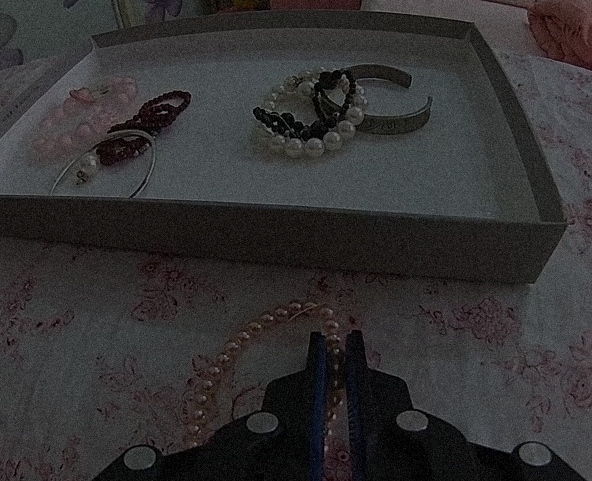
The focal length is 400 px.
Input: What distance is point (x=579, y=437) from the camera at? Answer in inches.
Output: Relative to the camera, point (x=579, y=437) sits at a depth of 3.7 inches.
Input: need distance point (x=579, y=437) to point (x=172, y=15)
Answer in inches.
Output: The distance of point (x=579, y=437) from point (x=172, y=15) is about 80.2 inches.
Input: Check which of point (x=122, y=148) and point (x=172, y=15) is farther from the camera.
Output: When point (x=122, y=148) and point (x=172, y=15) are compared by camera distance, the farther is point (x=172, y=15).
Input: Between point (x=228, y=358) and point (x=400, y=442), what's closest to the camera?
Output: In this photo, of point (x=228, y=358) and point (x=400, y=442), the one closer to the camera is point (x=400, y=442).
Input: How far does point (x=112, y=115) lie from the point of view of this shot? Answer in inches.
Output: The z-distance from the camera to point (x=112, y=115) is 9.2 inches.
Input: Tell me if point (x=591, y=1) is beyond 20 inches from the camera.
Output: yes
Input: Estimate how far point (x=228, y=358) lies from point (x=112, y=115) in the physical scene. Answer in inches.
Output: A string stretched from point (x=112, y=115) to point (x=228, y=358) would measure 7.4 inches.
